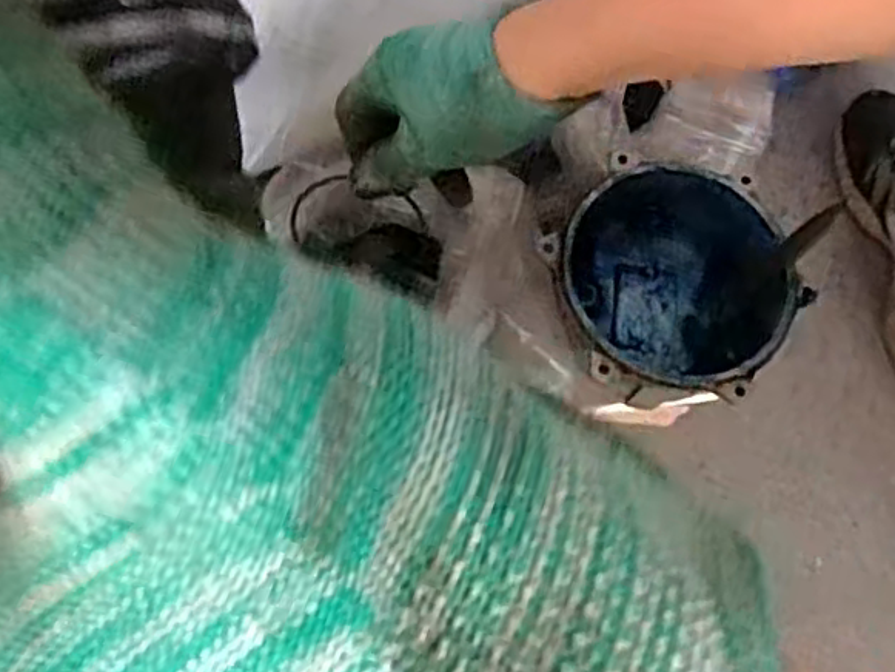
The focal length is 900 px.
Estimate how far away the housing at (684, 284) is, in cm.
58.9
